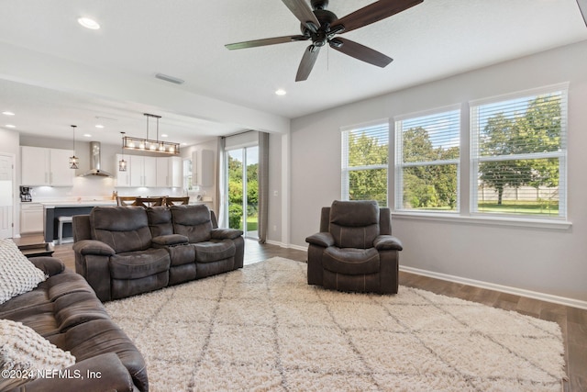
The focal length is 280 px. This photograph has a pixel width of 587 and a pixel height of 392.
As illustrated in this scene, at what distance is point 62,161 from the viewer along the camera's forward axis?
25.0 feet

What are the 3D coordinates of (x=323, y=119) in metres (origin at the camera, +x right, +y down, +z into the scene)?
(0.56, -1.44, 5.23)

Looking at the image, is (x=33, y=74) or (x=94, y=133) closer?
(x=33, y=74)

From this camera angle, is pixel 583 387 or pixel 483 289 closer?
pixel 583 387

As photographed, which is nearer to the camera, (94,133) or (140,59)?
(140,59)

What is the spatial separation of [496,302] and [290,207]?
374cm

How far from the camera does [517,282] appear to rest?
3.21 metres

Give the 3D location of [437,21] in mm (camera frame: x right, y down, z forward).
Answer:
(1295, -1572, 2504)

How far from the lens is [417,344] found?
2.11 m

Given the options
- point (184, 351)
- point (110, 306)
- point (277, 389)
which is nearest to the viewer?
point (277, 389)

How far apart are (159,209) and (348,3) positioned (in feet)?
11.1

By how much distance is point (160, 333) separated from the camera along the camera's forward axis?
2248 mm

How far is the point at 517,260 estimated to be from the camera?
3.21 m

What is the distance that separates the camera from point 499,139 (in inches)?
132

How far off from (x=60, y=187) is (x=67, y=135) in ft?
5.18

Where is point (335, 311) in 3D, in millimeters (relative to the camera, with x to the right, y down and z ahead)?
(403, 1116, 2682)

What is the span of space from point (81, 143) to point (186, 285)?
727cm

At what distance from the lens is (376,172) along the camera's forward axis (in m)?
4.55

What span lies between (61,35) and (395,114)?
4.14 metres

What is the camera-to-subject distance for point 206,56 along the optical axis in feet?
10.5

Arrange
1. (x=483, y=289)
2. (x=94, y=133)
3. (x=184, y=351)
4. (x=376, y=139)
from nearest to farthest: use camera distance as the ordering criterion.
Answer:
1. (x=184, y=351)
2. (x=483, y=289)
3. (x=376, y=139)
4. (x=94, y=133)

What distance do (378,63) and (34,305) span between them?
3133 millimetres

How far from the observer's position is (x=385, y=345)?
6.87ft
